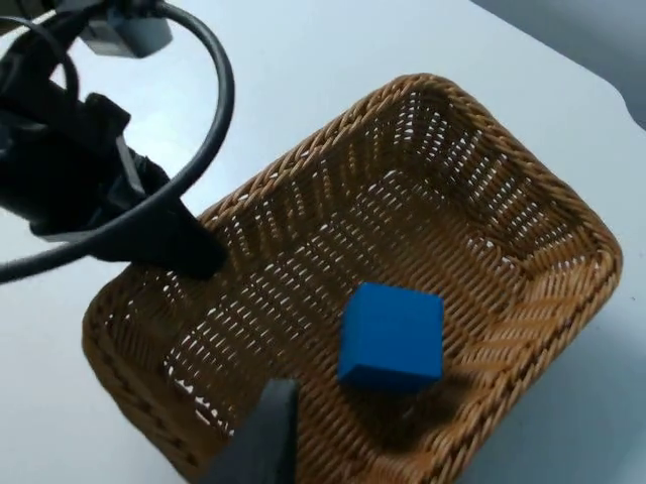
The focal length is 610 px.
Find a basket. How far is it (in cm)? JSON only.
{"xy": [534, 242], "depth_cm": 43.8}
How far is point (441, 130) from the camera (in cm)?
45.7
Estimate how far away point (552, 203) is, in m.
0.406
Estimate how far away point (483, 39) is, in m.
0.619
